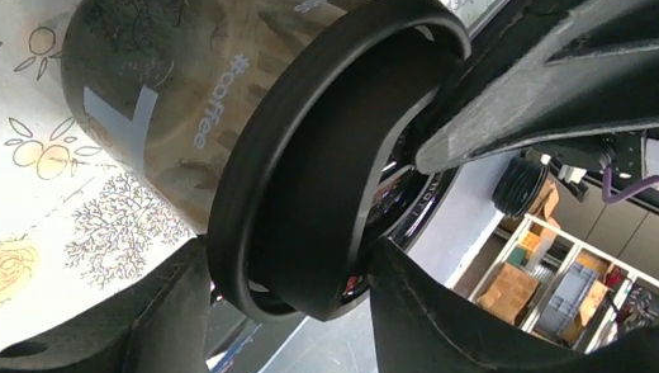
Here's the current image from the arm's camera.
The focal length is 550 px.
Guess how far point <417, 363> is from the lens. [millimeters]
I'd say 87 mm.
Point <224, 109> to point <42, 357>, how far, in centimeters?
Somewhere around 6.3 cm.
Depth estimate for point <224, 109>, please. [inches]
Point <224, 109> sits about 4.5 in away.
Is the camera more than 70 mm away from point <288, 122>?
yep
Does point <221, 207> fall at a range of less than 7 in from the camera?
yep
